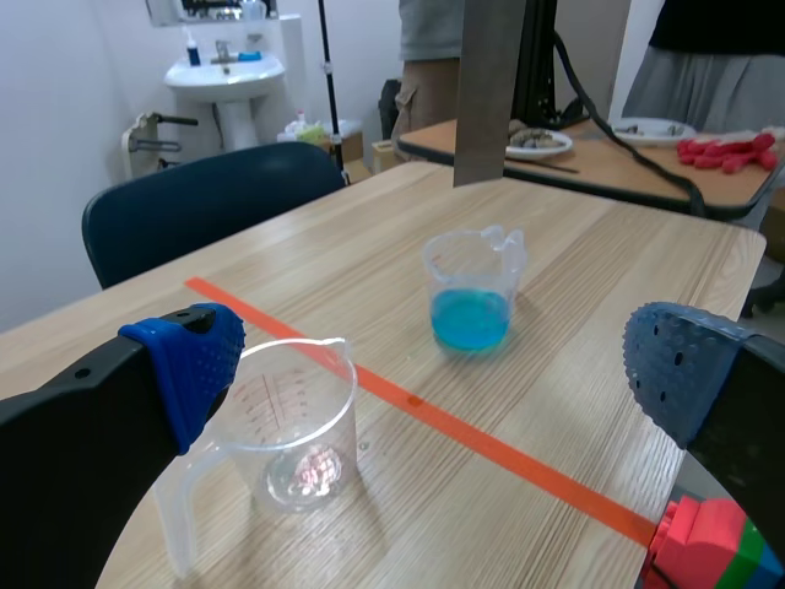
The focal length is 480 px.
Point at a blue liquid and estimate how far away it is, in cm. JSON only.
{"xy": [470, 318], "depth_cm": 43.2}
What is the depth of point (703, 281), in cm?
53.6
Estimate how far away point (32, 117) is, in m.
1.857
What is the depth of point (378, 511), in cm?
31.7
